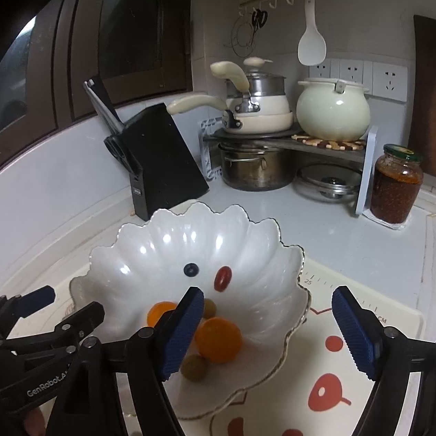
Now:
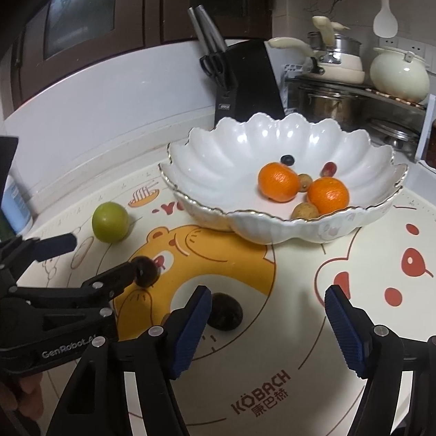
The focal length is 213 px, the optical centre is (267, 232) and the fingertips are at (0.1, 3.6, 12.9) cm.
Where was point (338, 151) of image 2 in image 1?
[245, 252]
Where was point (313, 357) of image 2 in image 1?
out of view
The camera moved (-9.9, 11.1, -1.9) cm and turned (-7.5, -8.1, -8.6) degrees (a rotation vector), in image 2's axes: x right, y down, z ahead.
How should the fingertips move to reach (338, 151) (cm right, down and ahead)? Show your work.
Same point in image 1: (245, 252)
Lens distortion: too large to triangulate
Estimated depth ~ 30.7 cm
Right of the camera ~ 11.2 cm
Down from the camera ~ -12.7 cm
From the fingertips = (right, down, depth) - fingertips = (11.2, -12.7, 30.7) - (0.1, 3.6, 12.9) = (11.1, -16.3, 17.8) cm
Is that point where the fingertips would close? no
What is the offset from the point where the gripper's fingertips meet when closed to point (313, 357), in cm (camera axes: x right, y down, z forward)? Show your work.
Same point in image 1: out of view, so can't triangulate
Estimated depth ~ 13.0 cm
Right of the camera ~ 3.2 cm
Down from the camera ~ 8.9 cm
From the fingertips = (right, down, depth) - fingertips = (3.2, 8.9, 13.0) - (0.1, 3.6, 12.9) = (3.1, 5.3, 0.1) cm
Is that point where the fingertips would close? no
